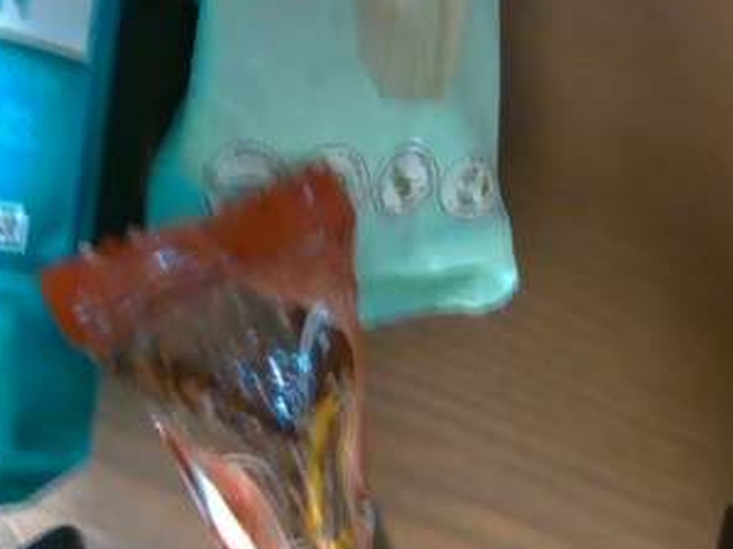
(1) How far does the camera sit from the red snack wrapper at pixel column 263, row 427, in m? Round it.
Solution: Somewhere near 0.12 m.
(2) I'm checking: the spot at pixel column 3, row 74 further than 0.05 m from the camera? Answer yes or no.
Solution: Yes.
(3) am i right that the spot at pixel column 437, row 214 is further from camera than the spot at pixel column 476, row 452
Answer yes or no.
Solution: No.
